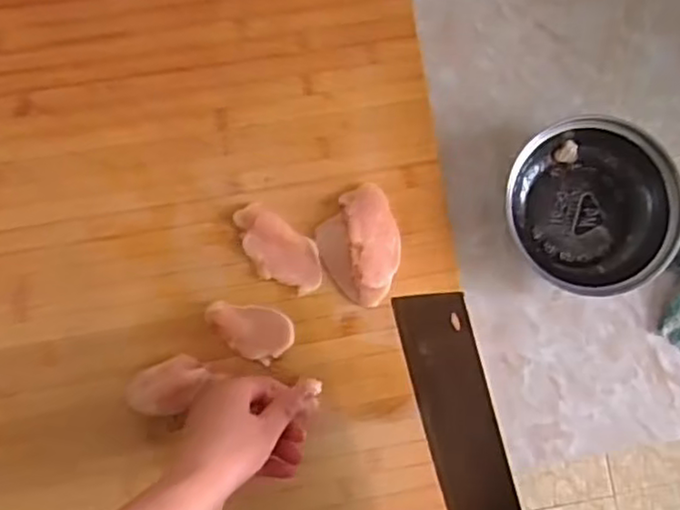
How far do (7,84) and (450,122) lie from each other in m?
0.373

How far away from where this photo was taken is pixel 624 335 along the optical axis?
0.583 m

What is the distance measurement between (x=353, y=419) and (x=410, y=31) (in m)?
0.329

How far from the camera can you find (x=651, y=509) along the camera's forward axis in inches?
52.17

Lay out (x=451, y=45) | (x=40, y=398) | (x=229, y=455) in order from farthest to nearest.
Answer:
(x=451, y=45), (x=40, y=398), (x=229, y=455)

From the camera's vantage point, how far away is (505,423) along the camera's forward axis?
57.5cm

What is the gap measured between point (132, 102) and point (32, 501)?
12.90 inches

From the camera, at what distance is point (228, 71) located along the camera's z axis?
577mm

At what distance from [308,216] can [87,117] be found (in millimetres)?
203

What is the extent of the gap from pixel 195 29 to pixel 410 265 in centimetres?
27.0

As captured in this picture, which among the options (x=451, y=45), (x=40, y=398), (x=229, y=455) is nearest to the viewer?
(x=229, y=455)

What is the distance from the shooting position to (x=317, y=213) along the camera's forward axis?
22.02 inches

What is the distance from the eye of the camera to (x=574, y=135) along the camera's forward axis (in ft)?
1.904

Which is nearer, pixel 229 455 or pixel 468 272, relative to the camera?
pixel 229 455

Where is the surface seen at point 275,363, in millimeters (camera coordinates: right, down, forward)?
(-52, 87, 555)

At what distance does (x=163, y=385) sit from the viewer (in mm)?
539

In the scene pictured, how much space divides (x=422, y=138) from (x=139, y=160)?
0.234m

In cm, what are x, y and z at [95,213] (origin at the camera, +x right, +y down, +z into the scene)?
(-19.7, -3.4, 55.8)

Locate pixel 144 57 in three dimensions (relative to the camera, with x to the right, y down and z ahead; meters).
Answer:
(-0.165, -0.166, 0.579)

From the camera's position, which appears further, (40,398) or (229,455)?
(40,398)

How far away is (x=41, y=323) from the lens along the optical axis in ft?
1.807

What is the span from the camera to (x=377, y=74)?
576mm

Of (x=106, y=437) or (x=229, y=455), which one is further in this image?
(x=106, y=437)
